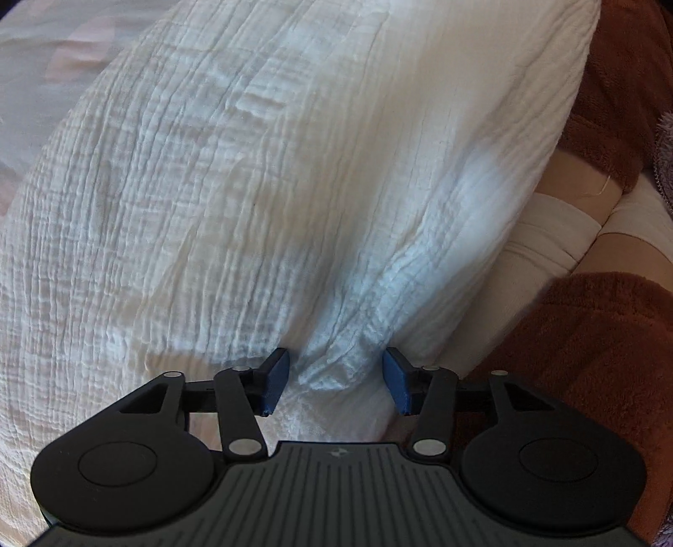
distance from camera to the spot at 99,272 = 12.4 centimetres
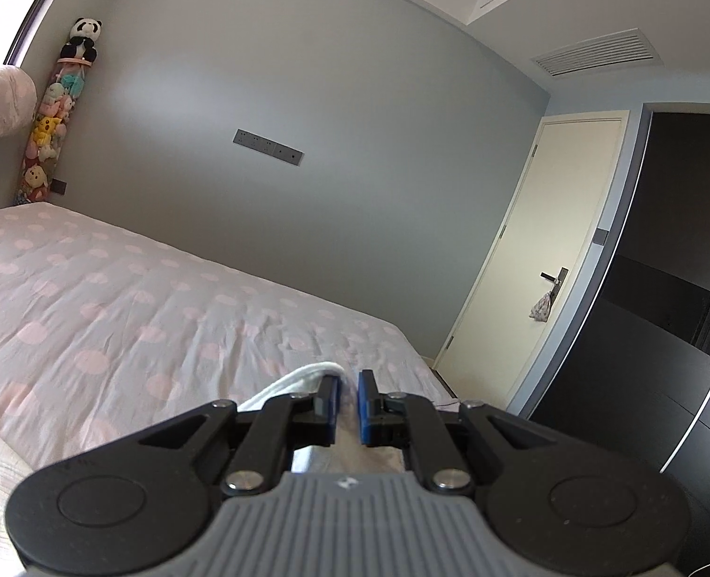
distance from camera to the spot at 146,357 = 60.5 centimetres
